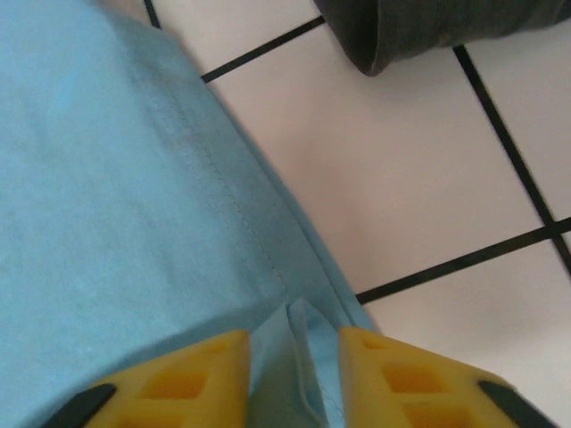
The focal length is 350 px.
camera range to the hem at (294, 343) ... 10 cm.
